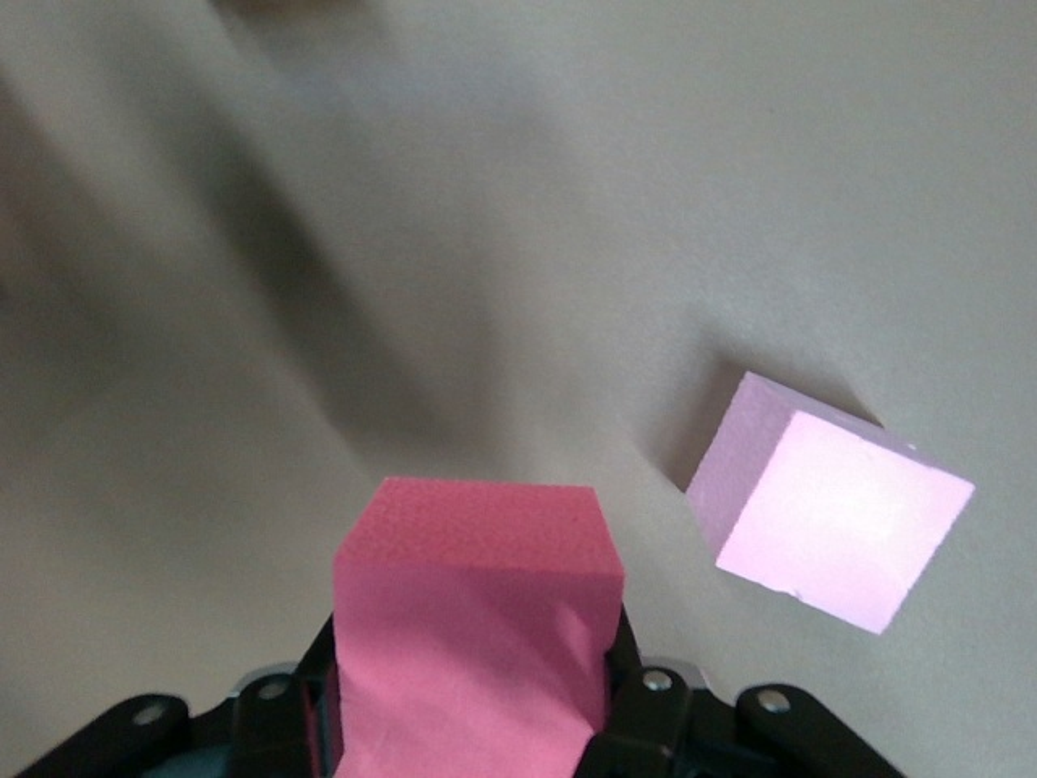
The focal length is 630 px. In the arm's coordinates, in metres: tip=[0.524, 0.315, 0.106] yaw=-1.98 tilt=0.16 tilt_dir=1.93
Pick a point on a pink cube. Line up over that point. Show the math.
Pink cube: at (478, 616)
Spot straight below the gripper: (481, 619)
Offset right in the picture ~ 0.007 m
Offset up in the picture ~ 0.025 m
Picture right, in the arm's axes = (cos(yaw), sin(yaw)) = (cos(-1.98), sin(-1.98)) = (-0.398, -0.917)
Picture up, in the arm's axes = (-sin(yaw), cos(yaw)) = (0.917, -0.398)
Move = offset right * picture right + offset up * picture up = 0.007 * (-0.398, -0.917) + 0.025 * (0.917, -0.398) = (0.020, -0.016) m
New position = tip + move = (0.524, 0.315) + (0.020, -0.016) = (0.544, 0.299) m
Distance to move = sqrt(0.020**2 + (-0.016)**2) = 0.026 m
Lined up before the move (within 0.02 m)? 0.026 >= 0.02, so no
